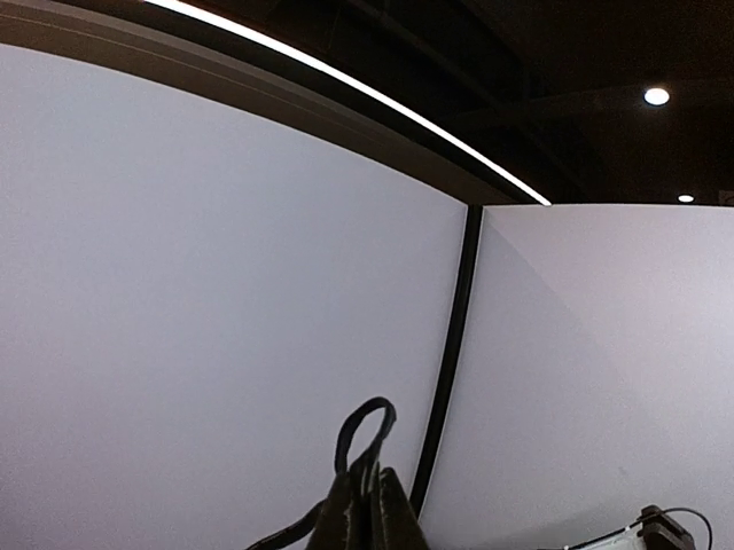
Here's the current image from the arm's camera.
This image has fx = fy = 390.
> What is the depth value of the spot at pixel (451, 385)? (in cm) Leave out the unit.
99
> What depth would a depth sensor at the camera report for the spot at pixel (509, 166)? (in cm) Leave out the unit.
364
> depth of the spot at pixel (574, 34) relative to the spot at pixel (595, 452), how much more
(in cm) Leave out the unit.
128
